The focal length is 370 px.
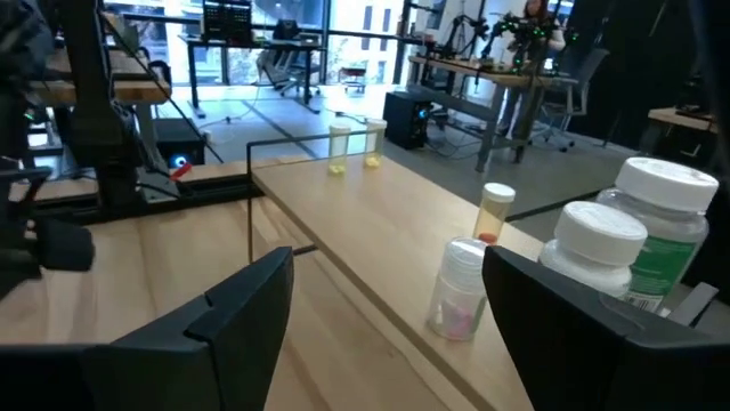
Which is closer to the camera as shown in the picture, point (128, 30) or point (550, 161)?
point (128, 30)

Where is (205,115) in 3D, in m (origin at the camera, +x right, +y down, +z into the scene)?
(-1.580, -0.864, 3.711)

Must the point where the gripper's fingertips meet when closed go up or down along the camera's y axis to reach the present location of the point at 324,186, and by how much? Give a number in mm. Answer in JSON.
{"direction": "up", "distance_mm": 36}

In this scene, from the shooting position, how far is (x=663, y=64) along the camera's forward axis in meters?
3.621

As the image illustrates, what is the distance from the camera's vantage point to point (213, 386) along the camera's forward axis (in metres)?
0.058

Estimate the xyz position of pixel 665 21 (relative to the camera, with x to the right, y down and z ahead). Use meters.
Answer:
(2.933, -1.749, 3.550)

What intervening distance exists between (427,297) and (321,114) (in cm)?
406.8

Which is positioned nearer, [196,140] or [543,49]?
[196,140]

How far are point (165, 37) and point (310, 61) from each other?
1.598 m

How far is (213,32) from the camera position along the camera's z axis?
3.510 metres

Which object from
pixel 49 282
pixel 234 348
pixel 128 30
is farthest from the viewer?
pixel 128 30

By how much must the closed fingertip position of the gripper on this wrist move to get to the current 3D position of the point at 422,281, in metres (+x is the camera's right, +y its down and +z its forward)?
(0.037, 0.045, 0.186)

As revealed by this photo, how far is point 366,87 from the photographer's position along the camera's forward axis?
5219mm

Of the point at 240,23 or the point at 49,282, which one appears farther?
the point at 240,23

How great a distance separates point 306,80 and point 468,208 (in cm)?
456.7

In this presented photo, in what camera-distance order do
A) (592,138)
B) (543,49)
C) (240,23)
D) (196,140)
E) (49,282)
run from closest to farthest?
(49,282), (196,140), (543,49), (240,23), (592,138)

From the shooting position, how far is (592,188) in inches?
125.41

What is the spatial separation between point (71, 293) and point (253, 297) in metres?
0.494

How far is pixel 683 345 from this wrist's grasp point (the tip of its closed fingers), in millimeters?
66

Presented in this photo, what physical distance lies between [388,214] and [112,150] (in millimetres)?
427

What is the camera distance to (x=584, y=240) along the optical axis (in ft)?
0.642

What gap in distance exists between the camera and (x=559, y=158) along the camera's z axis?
387.6 centimetres

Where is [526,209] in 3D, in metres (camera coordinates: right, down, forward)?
(1.195, 0.055, 2.704)

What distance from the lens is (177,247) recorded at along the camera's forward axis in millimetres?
537

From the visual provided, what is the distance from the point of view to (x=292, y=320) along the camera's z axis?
0.437 metres

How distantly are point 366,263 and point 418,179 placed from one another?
0.204 metres

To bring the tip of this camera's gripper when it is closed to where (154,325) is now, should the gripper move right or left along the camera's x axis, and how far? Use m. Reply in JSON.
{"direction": "left", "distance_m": 0.046}
